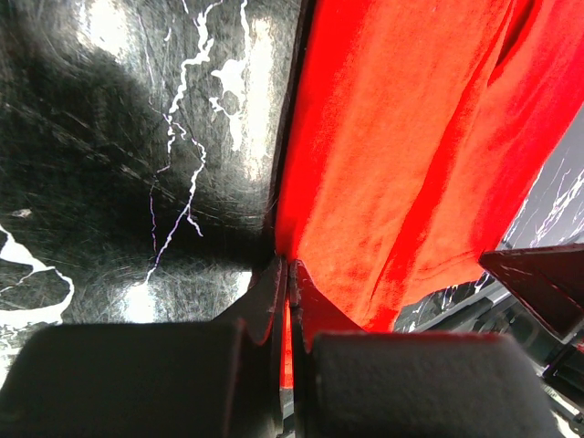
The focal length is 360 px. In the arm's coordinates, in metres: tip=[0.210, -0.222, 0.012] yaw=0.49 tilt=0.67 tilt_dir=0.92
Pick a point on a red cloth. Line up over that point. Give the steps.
Red cloth: pixel (434, 105)
Going straight down, the gripper lands at: (282, 261)
Offset right in the picture ≈ 0.084 m
Offset up in the picture ≈ 0.054 m
Picture right, in the arm's axes = (cos(yaw), sin(yaw)) = (cos(0.49), sin(0.49)) = (0.882, 0.471)
Picture up, in the arm's axes = (-sin(yaw), cos(yaw)) = (-0.471, 0.882)
Move = offset right * picture right + offset up * picture up = 0.084 * (0.882, 0.471) + 0.054 * (-0.471, 0.882) = (0.049, 0.087) m
New position = tip + move = (0.210, -0.222) + (0.049, 0.087) = (0.259, -0.135) m
Distance to move = sqrt(0.049^2 + 0.087^2) = 0.100 m
Lined up before the move (within 0.02 m)? 0.100 >= 0.02, so no
